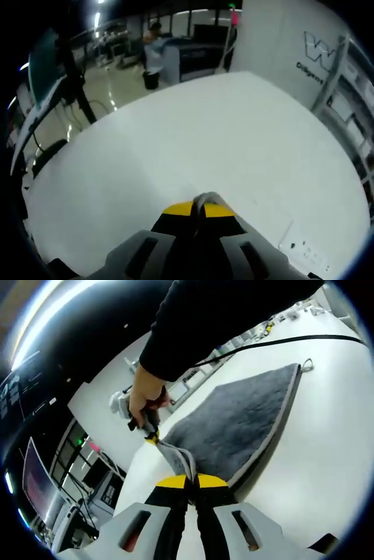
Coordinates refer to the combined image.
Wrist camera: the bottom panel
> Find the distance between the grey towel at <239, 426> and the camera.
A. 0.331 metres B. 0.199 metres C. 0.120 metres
B.
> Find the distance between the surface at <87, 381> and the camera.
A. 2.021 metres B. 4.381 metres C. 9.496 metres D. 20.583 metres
A.
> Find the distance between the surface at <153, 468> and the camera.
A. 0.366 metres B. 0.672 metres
A.
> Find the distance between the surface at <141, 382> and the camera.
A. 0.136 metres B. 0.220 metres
B.
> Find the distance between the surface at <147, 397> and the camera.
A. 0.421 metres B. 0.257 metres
B.
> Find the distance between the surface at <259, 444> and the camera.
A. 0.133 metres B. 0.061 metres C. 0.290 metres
A.
